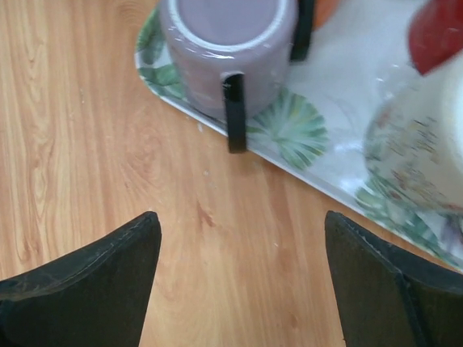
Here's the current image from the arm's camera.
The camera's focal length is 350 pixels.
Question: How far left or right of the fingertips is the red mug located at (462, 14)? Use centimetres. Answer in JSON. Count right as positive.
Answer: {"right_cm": 15.3}

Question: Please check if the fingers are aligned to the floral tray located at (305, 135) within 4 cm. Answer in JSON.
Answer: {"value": false}

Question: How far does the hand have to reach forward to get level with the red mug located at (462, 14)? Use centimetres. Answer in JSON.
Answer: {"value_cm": 15.4}

